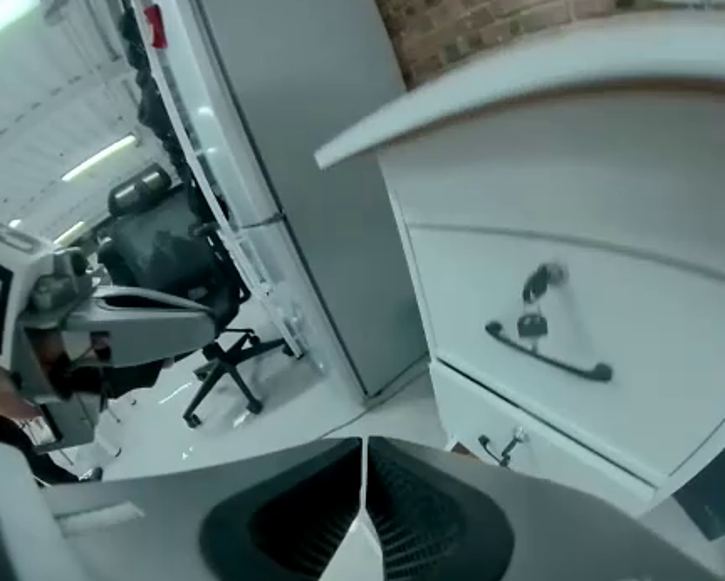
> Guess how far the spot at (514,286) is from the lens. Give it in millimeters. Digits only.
183
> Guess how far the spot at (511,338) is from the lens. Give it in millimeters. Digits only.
209
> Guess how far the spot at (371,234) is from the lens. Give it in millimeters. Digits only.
704
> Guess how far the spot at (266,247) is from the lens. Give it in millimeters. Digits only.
635
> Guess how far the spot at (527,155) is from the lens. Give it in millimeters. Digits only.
126
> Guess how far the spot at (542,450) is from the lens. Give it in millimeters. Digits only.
207
